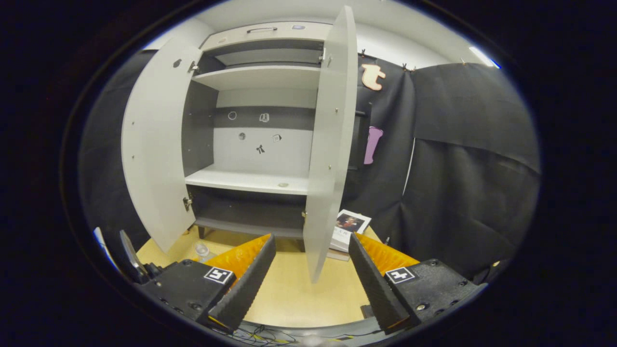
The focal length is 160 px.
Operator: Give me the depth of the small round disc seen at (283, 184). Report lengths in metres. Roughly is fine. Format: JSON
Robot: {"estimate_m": 0.51}
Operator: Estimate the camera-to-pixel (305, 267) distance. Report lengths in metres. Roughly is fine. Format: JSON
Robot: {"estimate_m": 0.50}
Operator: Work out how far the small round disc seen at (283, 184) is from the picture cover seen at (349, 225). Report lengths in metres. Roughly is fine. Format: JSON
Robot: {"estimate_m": 0.40}
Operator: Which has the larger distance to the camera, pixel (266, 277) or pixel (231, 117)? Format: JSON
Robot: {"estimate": "pixel (231, 117)"}
